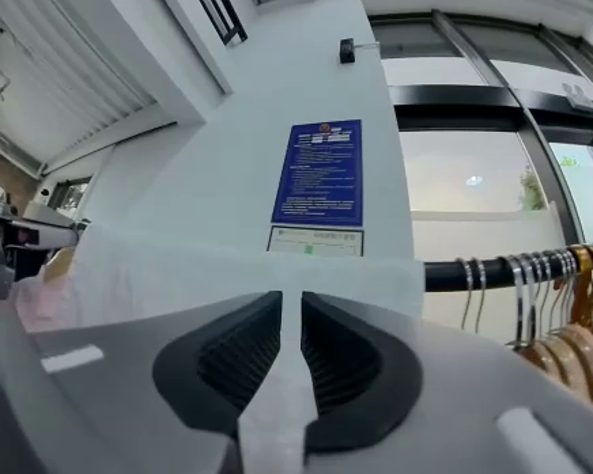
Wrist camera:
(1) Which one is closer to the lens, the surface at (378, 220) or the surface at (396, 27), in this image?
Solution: the surface at (378, 220)
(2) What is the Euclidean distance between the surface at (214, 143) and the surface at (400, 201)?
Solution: 36.6 inches
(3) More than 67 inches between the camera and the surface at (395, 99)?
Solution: no
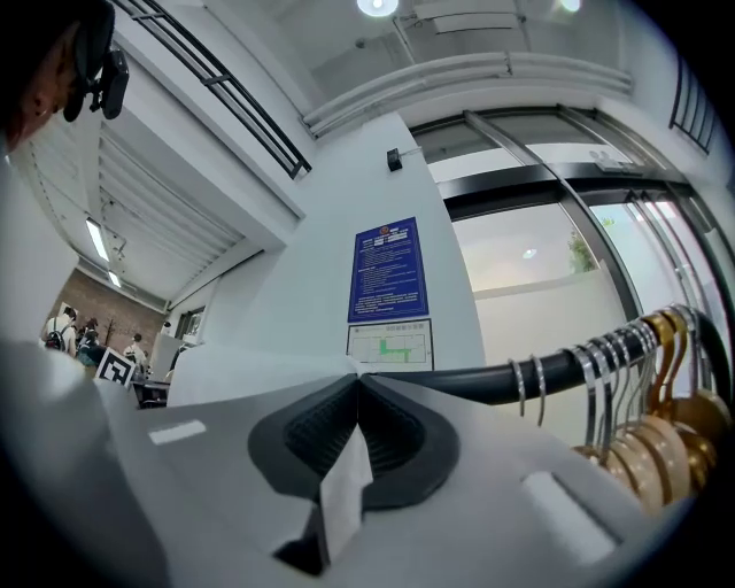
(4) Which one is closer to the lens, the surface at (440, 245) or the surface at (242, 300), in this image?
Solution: the surface at (440, 245)
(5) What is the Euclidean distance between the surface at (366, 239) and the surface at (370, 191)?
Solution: 16.3 inches
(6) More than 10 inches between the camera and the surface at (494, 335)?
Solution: yes
